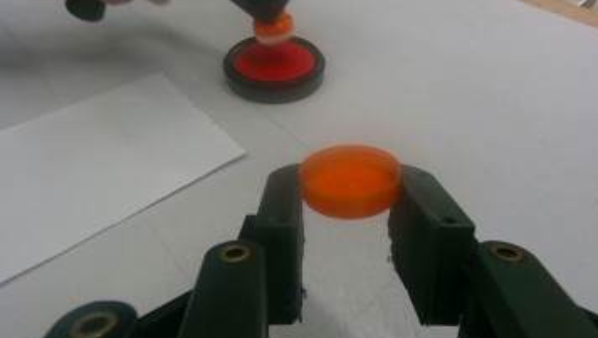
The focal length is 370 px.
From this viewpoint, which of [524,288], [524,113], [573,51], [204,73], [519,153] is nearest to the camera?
[524,288]

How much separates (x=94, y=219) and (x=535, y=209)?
0.21m

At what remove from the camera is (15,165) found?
0.653ft

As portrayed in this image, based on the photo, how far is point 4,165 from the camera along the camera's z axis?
199mm

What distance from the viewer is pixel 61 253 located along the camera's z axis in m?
0.16

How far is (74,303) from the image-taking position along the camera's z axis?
14.8cm

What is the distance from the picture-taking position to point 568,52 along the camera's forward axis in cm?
28.1

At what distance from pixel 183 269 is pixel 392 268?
3.53 inches

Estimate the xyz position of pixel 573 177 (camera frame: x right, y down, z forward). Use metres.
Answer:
(0.151, 0.005, 0.192)

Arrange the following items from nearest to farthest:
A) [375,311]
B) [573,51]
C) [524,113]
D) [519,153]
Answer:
[375,311] → [519,153] → [524,113] → [573,51]

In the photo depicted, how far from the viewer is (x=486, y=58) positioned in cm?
27.6

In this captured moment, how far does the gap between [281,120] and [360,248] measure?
9.8cm

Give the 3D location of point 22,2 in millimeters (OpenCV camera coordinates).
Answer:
(-242, -146, 332)

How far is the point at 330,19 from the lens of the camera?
1.044 feet

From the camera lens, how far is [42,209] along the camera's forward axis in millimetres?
180

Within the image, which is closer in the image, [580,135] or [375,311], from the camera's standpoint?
[375,311]

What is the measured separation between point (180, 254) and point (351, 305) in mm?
77

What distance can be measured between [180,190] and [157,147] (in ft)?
0.12

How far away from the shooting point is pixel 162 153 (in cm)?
20.6

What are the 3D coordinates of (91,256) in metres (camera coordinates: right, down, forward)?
(-0.090, 0.038, 0.162)

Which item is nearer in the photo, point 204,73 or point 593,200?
point 593,200

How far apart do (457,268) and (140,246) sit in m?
0.14

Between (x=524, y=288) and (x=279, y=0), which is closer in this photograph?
(x=524, y=288)
